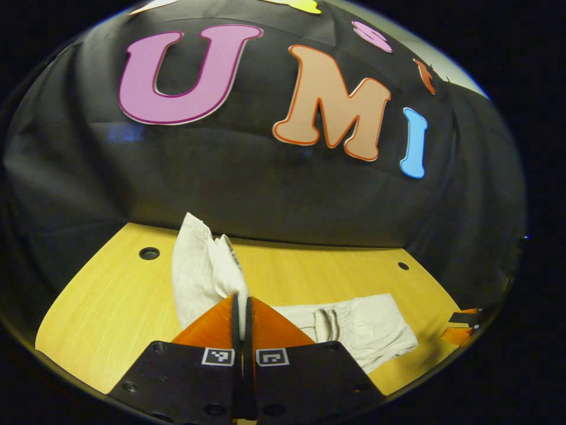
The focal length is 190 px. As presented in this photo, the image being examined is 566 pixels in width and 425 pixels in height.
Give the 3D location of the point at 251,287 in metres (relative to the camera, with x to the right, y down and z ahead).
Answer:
(-0.062, 0.181, 0.369)

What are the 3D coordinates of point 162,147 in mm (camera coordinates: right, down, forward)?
(-246, -161, 320)

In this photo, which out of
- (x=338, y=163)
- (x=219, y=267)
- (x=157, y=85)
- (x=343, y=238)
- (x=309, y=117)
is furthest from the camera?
(x=343, y=238)

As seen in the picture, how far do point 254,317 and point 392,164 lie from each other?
0.593m

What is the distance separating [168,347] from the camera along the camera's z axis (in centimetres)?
5.1

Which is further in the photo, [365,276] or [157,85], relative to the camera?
[365,276]

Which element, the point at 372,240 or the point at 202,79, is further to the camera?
the point at 372,240

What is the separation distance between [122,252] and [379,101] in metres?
0.816

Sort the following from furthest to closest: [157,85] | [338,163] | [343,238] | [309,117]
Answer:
[343,238] > [338,163] > [309,117] > [157,85]

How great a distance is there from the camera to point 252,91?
11.96 inches

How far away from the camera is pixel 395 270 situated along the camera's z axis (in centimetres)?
55.5

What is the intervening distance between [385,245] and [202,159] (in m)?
0.754

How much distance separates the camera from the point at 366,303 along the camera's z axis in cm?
36.1

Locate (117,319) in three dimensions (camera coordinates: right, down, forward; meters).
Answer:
(-0.264, 0.209, 0.173)

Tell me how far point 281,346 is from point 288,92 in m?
0.440

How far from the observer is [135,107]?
0.784ft

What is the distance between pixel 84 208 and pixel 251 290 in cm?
51.2

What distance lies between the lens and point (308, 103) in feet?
1.141

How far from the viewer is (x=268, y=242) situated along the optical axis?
1.819ft

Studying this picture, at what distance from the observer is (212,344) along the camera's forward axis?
0.067 meters

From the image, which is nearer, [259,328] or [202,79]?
[259,328]

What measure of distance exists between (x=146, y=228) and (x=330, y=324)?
55.2cm

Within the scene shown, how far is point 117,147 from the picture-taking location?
27.5 cm
